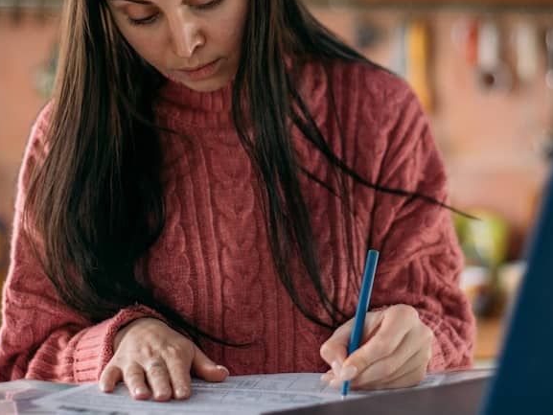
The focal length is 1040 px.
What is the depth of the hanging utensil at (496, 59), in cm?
282.8
